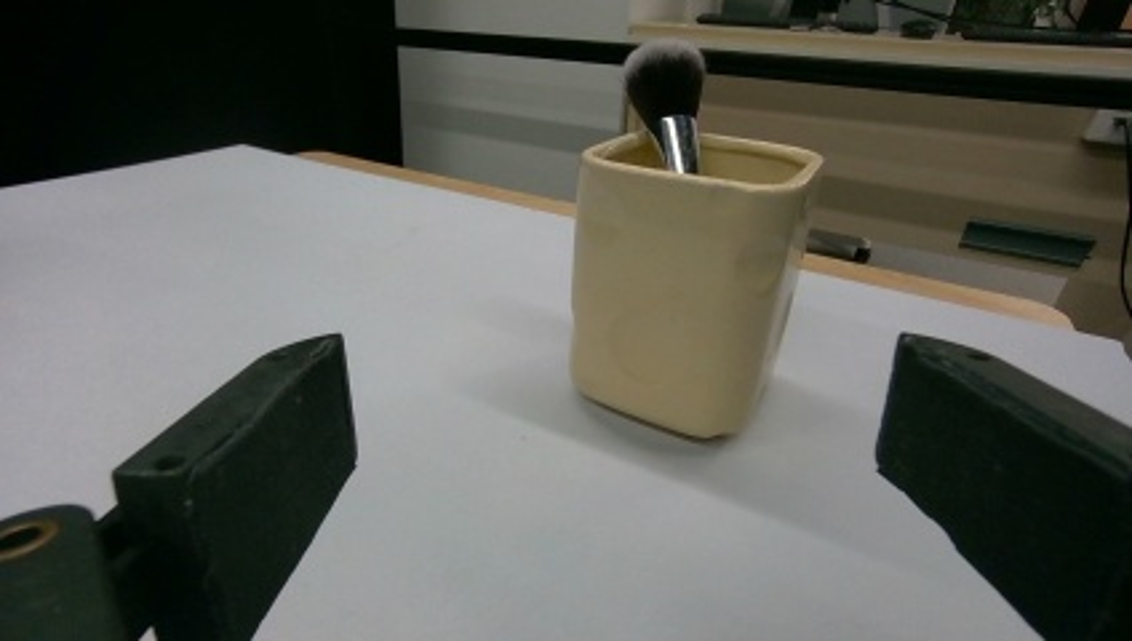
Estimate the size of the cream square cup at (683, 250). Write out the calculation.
Actual span ≈ 13.0 cm
Endpoints: (649, 422), (707, 134)
Apparent span = √((707 − 649)² + (422 − 134)²) = 294 px
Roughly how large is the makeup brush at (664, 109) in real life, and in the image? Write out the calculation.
Actual span ≈ 4.8 cm
Endpoints: (664, 41), (664, 156)
Apparent span = 156 − 41 = 115 px
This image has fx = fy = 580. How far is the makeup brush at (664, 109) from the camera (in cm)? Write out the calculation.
Depth = focal length × actual span ÷ apparent span = 580 × 4.8 ÷ 115 = 24.2 cm
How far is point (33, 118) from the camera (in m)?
1.040
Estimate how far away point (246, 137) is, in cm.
140.3
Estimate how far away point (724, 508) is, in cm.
20.6
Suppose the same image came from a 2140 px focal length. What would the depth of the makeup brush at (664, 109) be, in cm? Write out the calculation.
Depth = focal length × actual span ÷ apparent span = 2140 × 4.8 ÷ 115 = 89.3 cm
